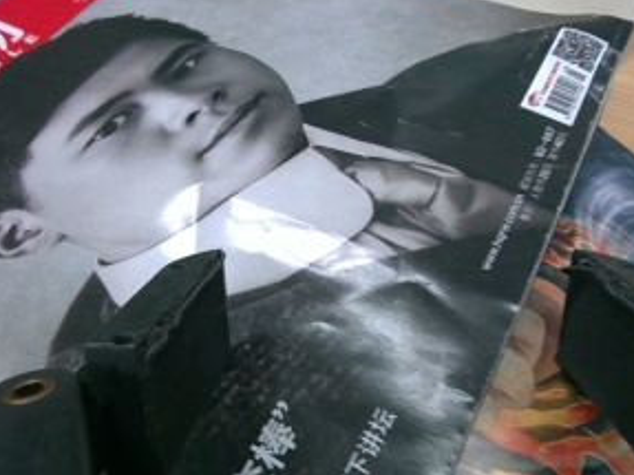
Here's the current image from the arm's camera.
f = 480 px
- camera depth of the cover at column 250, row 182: 12.5 centimeters
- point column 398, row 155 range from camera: 13.7 centimeters
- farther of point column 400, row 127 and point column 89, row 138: point column 89, row 138
